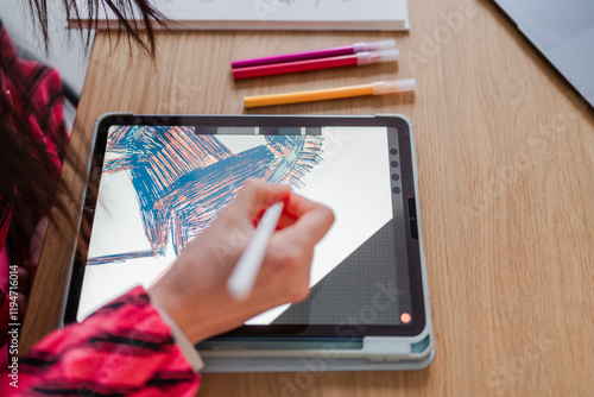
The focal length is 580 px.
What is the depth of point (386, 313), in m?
0.38
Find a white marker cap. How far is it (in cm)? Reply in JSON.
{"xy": [395, 86], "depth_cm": 46.1}
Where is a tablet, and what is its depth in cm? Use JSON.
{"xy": [266, 149], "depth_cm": 42.9}
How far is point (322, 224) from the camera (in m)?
0.39
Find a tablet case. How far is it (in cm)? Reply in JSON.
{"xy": [321, 352], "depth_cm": 37.4}
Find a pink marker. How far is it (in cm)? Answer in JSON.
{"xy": [316, 54], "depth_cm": 47.1}
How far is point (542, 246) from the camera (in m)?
0.41
